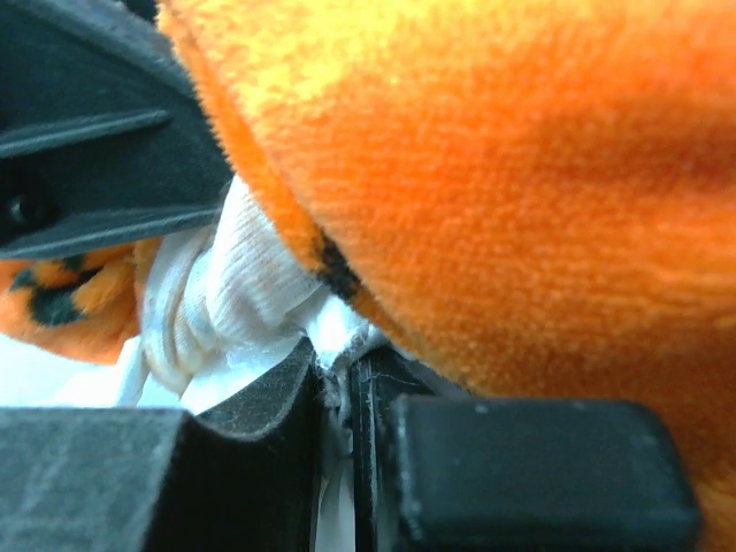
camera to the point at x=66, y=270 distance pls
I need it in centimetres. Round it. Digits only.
12
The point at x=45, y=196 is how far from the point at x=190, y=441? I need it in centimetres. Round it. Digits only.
10
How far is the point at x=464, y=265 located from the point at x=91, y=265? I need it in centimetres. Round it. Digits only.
11
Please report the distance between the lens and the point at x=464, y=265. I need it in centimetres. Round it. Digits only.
7
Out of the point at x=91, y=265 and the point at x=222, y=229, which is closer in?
point at x=222, y=229
